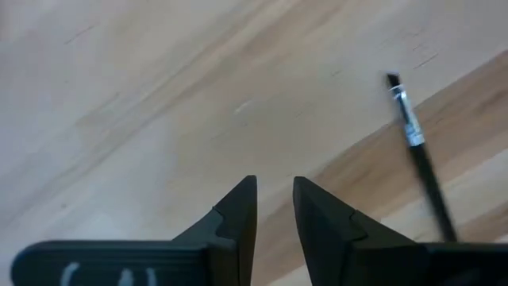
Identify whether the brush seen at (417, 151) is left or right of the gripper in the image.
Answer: Right
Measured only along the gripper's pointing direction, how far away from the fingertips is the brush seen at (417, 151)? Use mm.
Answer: 23mm
